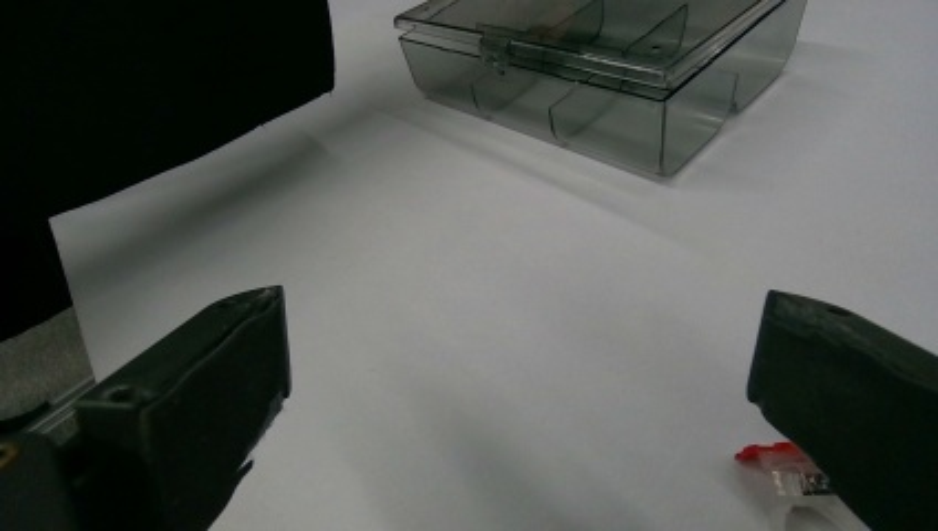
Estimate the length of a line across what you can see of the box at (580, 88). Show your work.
True size ≈ 20.0 cm
Endpoints: (421, 88), (762, 88)
Size in the image = 762 - 421 = 341 px
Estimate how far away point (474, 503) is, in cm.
14.6
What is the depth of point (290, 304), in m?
0.226
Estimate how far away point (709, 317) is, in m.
0.167
